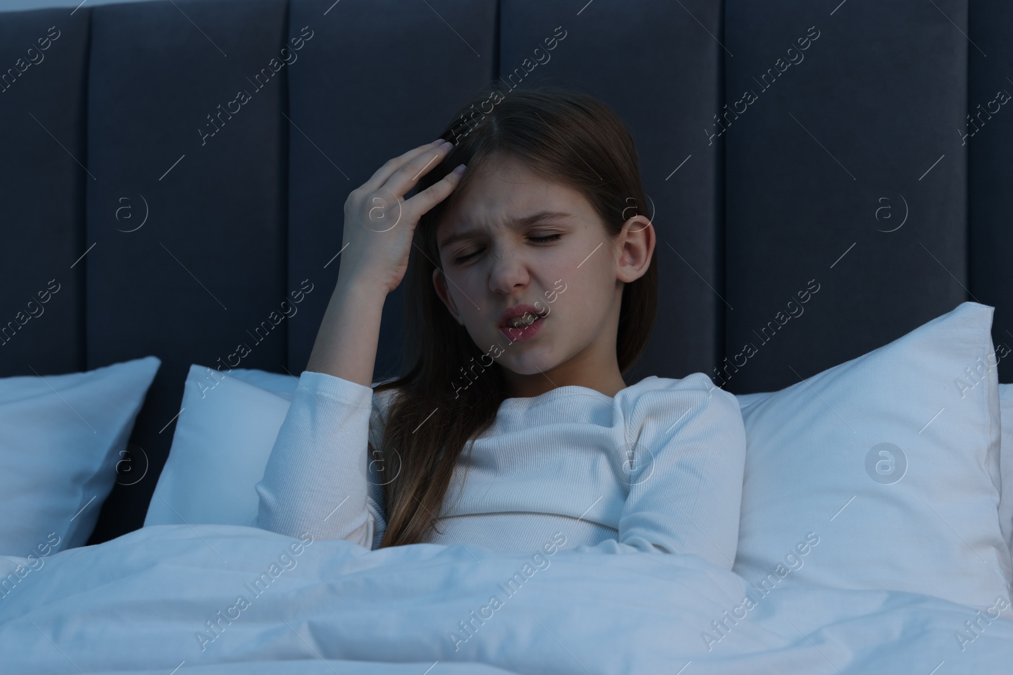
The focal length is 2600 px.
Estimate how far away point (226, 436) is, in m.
2.181
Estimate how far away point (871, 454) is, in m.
2.043
